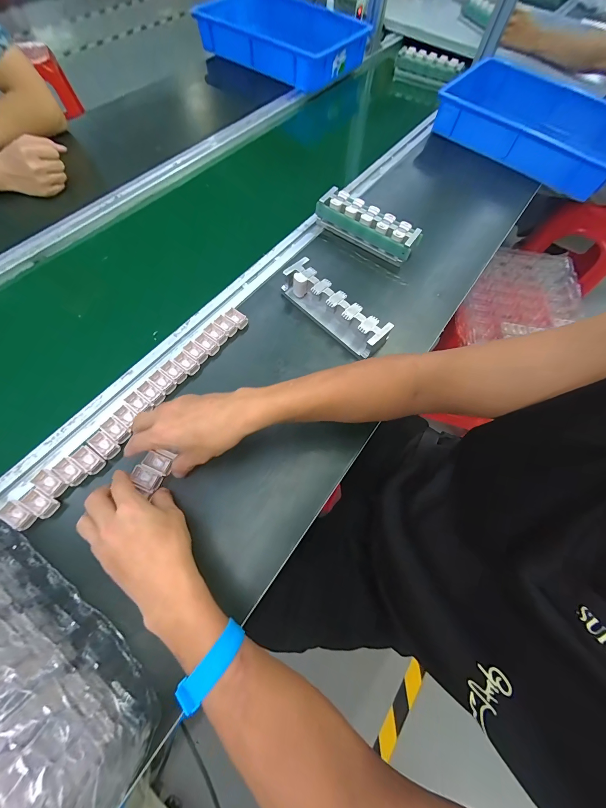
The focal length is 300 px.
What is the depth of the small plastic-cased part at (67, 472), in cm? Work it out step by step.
Edge pixels: (59, 461), (80, 483)
Physical size ≈ 3.8 cm
Size in the image = √((80 − 59)² + (483 − 461)²) = 30 px
Distance = focal length × physical size ÷ size in the image = 300 × 3.8 ÷ 30 = 38.0 cm
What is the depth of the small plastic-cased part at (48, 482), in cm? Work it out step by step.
Edge pixels: (37, 474), (62, 494)
Physical size ≈ 3.9 cm
Size in the image = √((62 − 37)² + (494 − 474)²) = 32 px
Distance = focal length × physical size ÷ size in the image = 300 × 3.9 ÷ 32 = 36.6 cm
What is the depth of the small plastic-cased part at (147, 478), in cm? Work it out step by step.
Edge pixels: (132, 470), (160, 486)
Physical size ≈ 3.9 cm
Size in the image = √((160 − 132)² + (486 − 470)²) = 32 px
Distance = focal length × physical size ÷ size in the image = 300 × 3.9 ÷ 32 = 36.6 cm
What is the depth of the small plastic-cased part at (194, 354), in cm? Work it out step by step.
Edge pixels: (186, 344), (205, 360)
Physical size ≈ 3.8 cm
Size in the image = √((205 − 186)² + (360 − 344)²) = 25 px
Distance = focal length × physical size ÷ size in the image = 300 × 3.8 ÷ 25 = 45.6 cm
